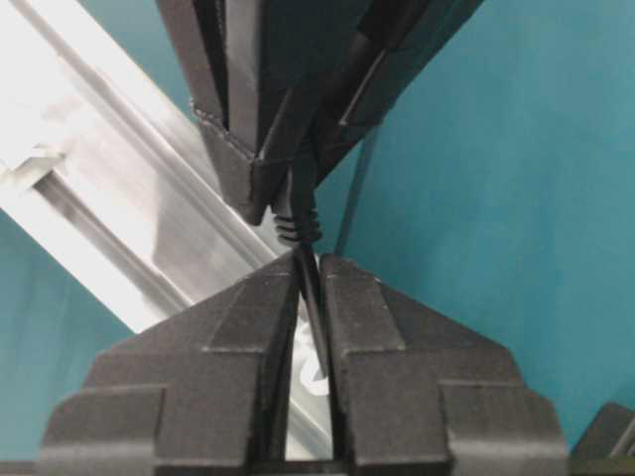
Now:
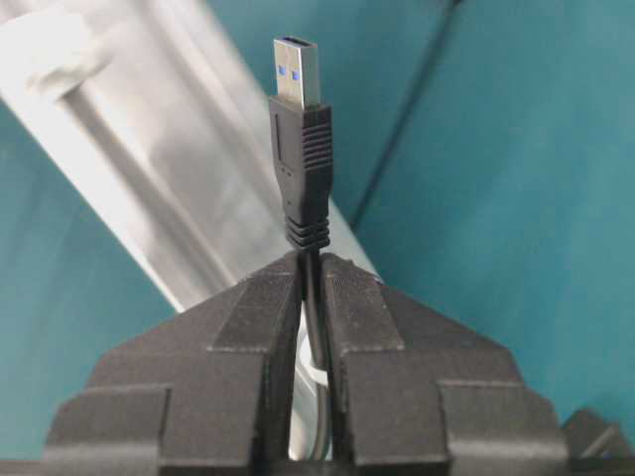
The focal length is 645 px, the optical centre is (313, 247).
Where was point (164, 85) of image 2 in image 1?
[127, 163]
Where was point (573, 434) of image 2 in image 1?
[599, 434]
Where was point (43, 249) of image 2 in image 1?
[45, 332]
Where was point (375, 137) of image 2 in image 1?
[338, 177]
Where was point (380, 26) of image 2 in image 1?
hidden
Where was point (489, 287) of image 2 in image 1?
[480, 300]
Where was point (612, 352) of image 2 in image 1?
[621, 345]
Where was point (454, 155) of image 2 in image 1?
[417, 180]
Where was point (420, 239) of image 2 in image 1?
[401, 265]
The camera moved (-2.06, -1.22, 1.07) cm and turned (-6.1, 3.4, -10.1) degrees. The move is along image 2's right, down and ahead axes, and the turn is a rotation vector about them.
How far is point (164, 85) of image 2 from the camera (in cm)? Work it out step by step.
Match in image 1: (127, 163)
Lens distortion: small
With the camera's turn undone = (127, 163) rotated by (6.1, -3.4, 10.1) degrees = (105, 54)
Disparity in x = 105 - 164 = -59 px
Pixels from centre = 105 - 313 = -208 px
Depth = (focal length × move right - pixels from centre × move ahead) / disparity = (645 × (-2.06) - (-208) × 1.07) / (-59) = (-1328.7 - (-222.56)) / (-59) = -1106.14 / (-59) = 18.7 cm
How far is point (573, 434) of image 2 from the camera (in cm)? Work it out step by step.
Match in image 1: (599, 434)
Lens distortion: small
With the camera's turn undone = (599, 434) rotated by (6.1, -3.4, 10.1) degrees = (518, 400)
Disparity in x = 518 - 573 = -55 px
Pixels from centre = 518 - 313 = 205 px
Depth = (focal length × move right - pixels from centre × move ahead) / disparity = (645 × (-2.06) - 205 × 1.07) / (-55) = (-1328.7 - 219.35) / (-55) = -1548.05 / (-55) = 28.1 cm
